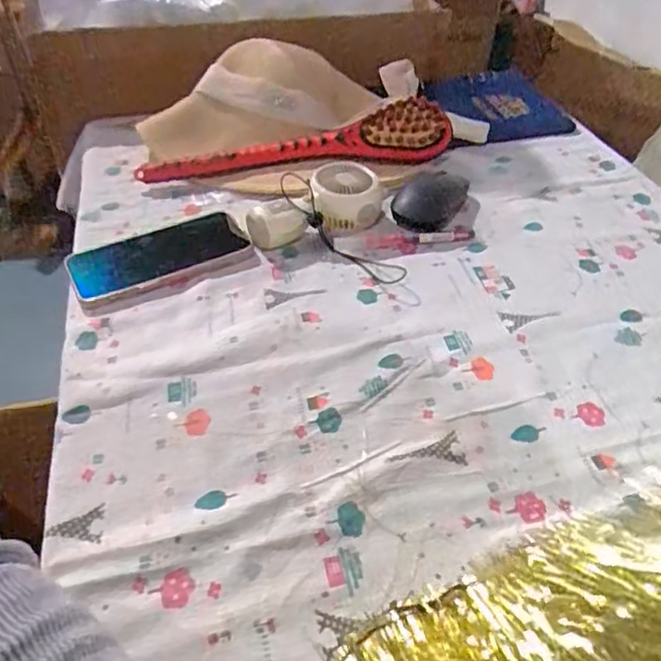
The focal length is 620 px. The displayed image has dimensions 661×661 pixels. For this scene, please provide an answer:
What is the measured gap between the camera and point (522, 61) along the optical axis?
4.371 ft

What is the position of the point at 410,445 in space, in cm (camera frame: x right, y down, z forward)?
(5.3, 7.6, 41.1)

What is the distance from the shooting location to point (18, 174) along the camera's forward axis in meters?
2.236

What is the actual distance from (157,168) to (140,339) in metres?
0.250

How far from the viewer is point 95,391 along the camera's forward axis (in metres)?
0.451

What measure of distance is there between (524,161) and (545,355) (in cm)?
32.4

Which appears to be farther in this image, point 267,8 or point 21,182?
point 21,182

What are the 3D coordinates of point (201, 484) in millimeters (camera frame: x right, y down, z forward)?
(-81, 97, 391)

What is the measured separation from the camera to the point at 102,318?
50.6 centimetres

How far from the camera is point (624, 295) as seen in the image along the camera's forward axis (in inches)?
20.96

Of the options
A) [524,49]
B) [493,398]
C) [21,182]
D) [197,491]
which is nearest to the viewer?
[197,491]

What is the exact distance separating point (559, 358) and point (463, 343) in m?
0.073

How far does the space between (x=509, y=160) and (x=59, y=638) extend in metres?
0.642

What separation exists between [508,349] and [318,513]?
0.204 metres

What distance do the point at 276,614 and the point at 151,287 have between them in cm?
30.1

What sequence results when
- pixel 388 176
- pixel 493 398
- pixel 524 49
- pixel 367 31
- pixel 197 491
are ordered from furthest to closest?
pixel 524 49
pixel 367 31
pixel 388 176
pixel 493 398
pixel 197 491

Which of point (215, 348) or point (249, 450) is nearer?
point (249, 450)

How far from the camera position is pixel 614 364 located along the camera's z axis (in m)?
0.473

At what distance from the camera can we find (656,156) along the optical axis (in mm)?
954

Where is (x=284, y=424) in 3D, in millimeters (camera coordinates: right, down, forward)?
(-31, 64, 427)

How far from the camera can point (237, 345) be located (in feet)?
1.590

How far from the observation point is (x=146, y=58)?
884 millimetres

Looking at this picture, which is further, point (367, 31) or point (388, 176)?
point (367, 31)
